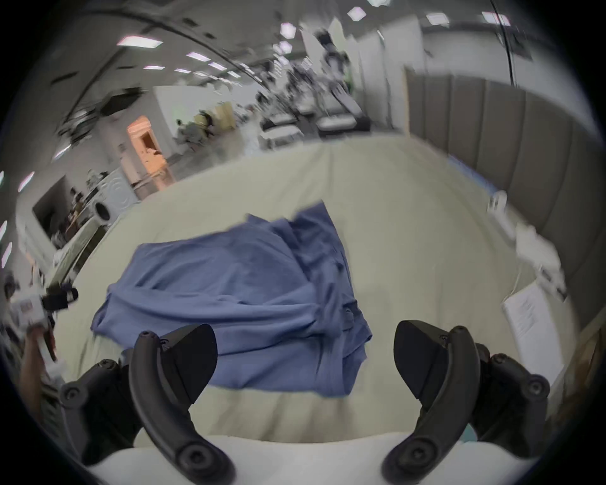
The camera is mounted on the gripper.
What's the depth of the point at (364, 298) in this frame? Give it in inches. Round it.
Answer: 10 in.
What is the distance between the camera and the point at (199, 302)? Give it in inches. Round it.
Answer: 10 in.
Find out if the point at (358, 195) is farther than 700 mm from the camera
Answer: No.
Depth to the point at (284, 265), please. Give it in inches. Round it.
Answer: 11 in.
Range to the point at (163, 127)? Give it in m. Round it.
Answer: 4.53 m.
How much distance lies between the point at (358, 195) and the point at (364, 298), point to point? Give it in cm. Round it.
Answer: 28 cm.
